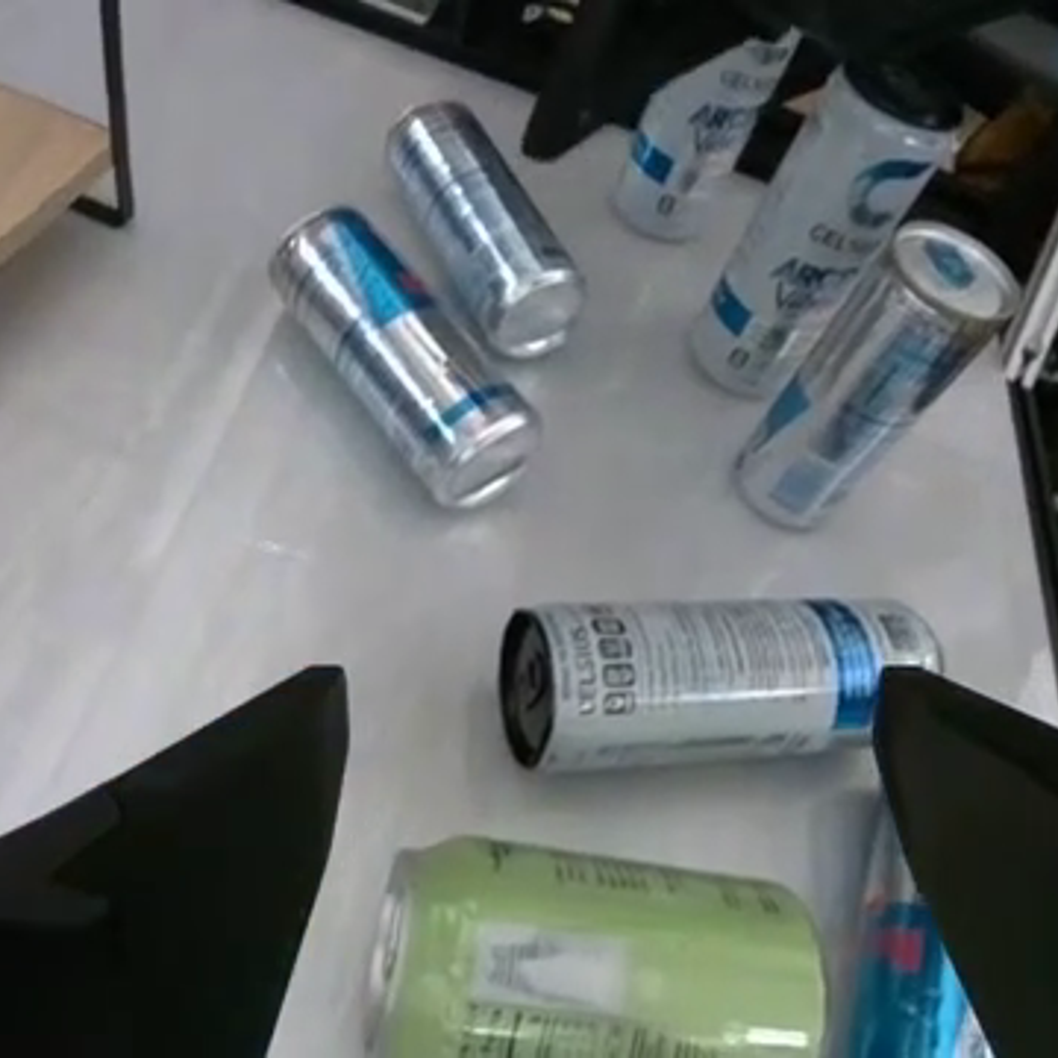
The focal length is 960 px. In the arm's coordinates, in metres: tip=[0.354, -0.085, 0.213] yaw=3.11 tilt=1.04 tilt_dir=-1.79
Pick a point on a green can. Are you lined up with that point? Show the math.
Green can: pixel (583, 941)
Spot straight below the gripper: (328, 1050)
Offset right in the picture ≈ 0.054 m
Offset up in the picture ≈ 0.017 m
Picture right, in the arm's axes = (cos(yaw), sin(yaw)) = (cos(3.11), sin(3.11)) = (-1.000, 0.032)
Picture up, in the arm's axes = (-sin(yaw), cos(yaw)) = (-0.032, -1.000)
Move = offset right · picture right + offset up · picture up = 0.054 · (-1.000, 0.032) + 0.017 · (-0.032, -1.000) = (-0.055, -0.015) m
Target = tip + move = (0.354, -0.085) + (-0.055, -0.015) = (0.299, -0.100) m
Distance to move = √((-0.055)² + (-0.015)²) = 0.057 m
Lined up (within 0.02 m)? 0.057 ≥ 0.02, so no
